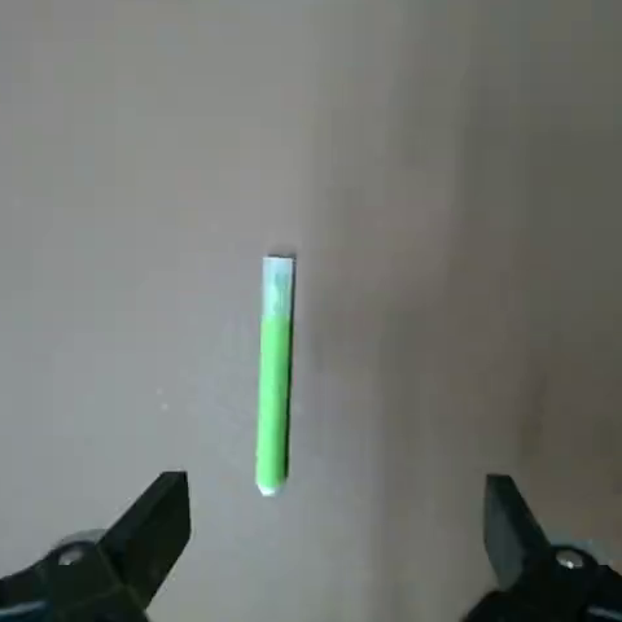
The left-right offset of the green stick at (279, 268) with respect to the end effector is 3.9 centimetres to the left.
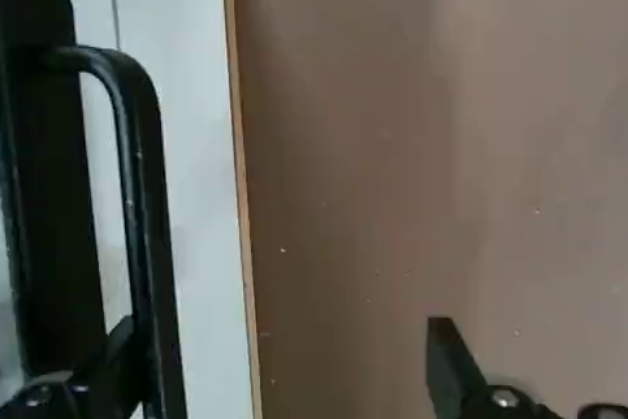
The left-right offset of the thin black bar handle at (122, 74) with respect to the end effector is 3.8 centimetres to the left.
